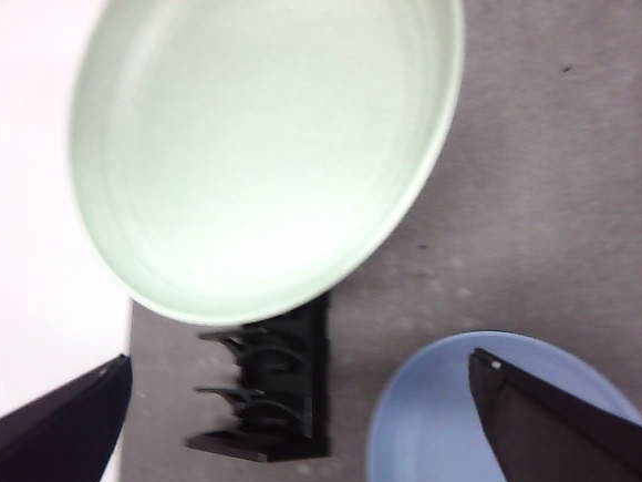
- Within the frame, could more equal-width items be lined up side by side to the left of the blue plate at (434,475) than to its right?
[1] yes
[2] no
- [1]
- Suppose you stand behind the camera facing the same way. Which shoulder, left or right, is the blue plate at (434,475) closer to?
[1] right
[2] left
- [1]
